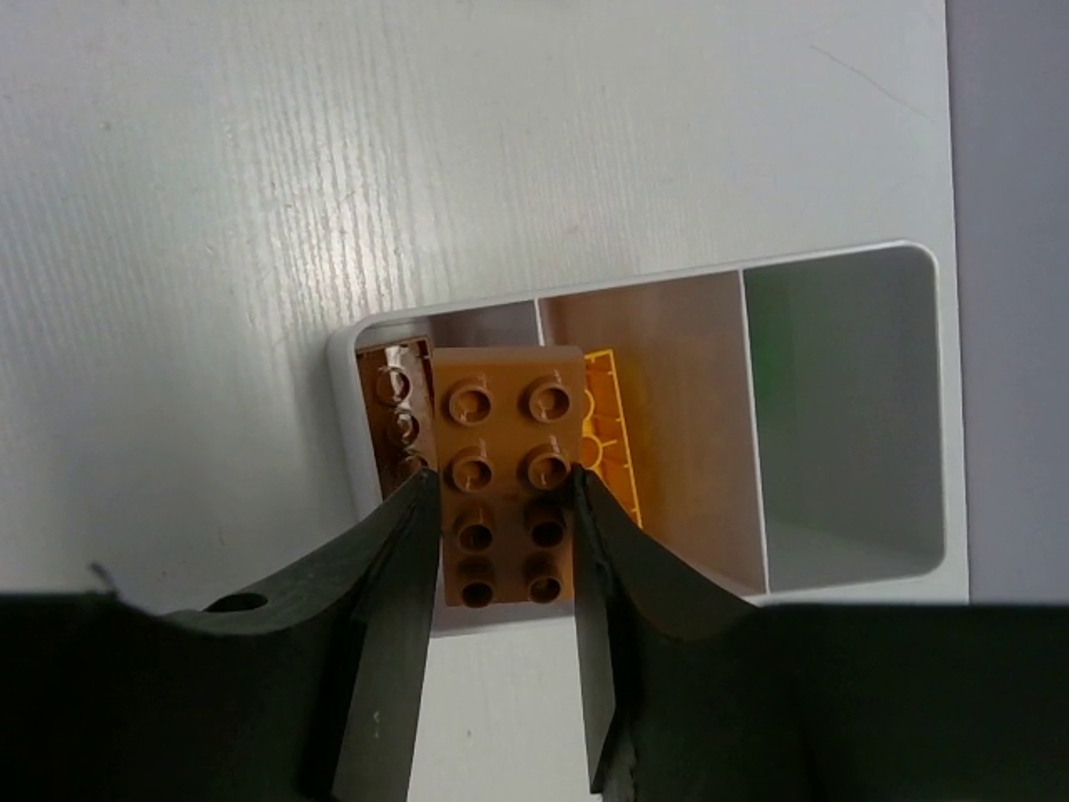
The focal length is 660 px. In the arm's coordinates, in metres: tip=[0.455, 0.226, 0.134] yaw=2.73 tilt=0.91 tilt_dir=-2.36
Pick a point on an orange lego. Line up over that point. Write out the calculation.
Orange lego: pixel (506, 401)
Going straight down, the gripper lands at: (507, 483)
Offset right in the picture ≈ -0.004 m
Offset up in the picture ≈ 0.019 m
Picture right, in the arm's axes = (cos(yaw), sin(yaw)) = (cos(2.73), sin(2.73)) = (-0.916, 0.400)
Picture up, in the arm's axes = (-sin(yaw), cos(yaw)) = (-0.400, -0.916)
Move = offset right * picture right + offset up * picture up = -0.004 * (-0.916, 0.400) + 0.019 * (-0.400, -0.916) = (-0.004, -0.019) m
Target = tip + move = (0.455, 0.226) + (-0.004, -0.019) = (0.451, 0.207) m
Length of the move = sqrt((-0.004)^2 + (-0.019)^2) = 0.019 m
Lined up before the move (within 0.02 m)? 0.019 < 0.02, so yes
